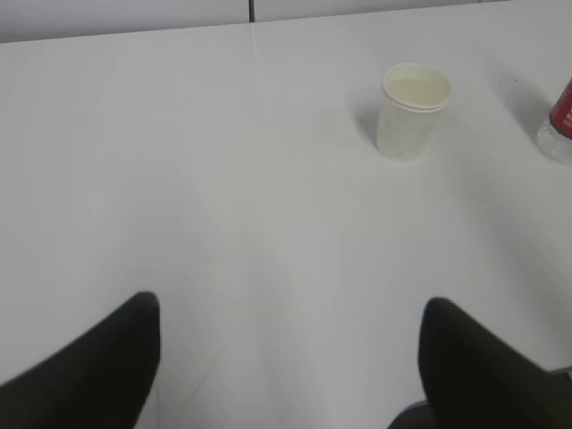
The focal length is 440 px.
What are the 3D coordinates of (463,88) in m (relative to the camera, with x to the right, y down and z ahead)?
(0.236, -0.148, 0.590)

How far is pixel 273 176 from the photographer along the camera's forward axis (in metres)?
0.475

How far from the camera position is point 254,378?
334mm

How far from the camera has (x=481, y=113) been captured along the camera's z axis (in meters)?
0.553

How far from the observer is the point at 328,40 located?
2.188 feet

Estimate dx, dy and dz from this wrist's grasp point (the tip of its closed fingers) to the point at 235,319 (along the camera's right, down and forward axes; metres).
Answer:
(-0.044, 0.067, 0.244)

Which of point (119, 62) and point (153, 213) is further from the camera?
point (119, 62)

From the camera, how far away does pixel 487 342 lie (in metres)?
0.093

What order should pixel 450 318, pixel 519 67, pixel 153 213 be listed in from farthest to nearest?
pixel 519 67 → pixel 153 213 → pixel 450 318

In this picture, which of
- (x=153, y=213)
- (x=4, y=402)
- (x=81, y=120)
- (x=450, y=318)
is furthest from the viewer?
(x=81, y=120)

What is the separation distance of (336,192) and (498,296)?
0.177m

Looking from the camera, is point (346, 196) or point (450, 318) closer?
point (450, 318)

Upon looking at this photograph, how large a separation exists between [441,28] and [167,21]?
16.71 inches

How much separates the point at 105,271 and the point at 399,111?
1.034 feet

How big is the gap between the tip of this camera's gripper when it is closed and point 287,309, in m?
0.258

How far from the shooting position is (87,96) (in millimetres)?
562

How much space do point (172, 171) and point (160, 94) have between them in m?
0.145

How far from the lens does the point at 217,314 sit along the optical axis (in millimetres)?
368

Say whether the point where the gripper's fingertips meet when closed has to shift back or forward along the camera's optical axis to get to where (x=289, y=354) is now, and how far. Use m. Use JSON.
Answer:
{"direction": "forward", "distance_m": 0.226}

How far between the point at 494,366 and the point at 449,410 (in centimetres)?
2.4

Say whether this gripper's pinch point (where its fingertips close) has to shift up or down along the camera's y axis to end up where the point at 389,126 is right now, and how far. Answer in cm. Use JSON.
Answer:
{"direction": "up", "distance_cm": 11.0}

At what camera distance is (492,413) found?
0.273ft

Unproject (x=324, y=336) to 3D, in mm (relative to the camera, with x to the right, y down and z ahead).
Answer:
(31, 110, 356)

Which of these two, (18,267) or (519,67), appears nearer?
(18,267)

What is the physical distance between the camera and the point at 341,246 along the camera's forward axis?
1.364ft

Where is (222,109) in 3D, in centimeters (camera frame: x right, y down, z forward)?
(-7.9, -11.3, 55.1)

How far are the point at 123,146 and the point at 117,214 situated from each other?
0.332 feet
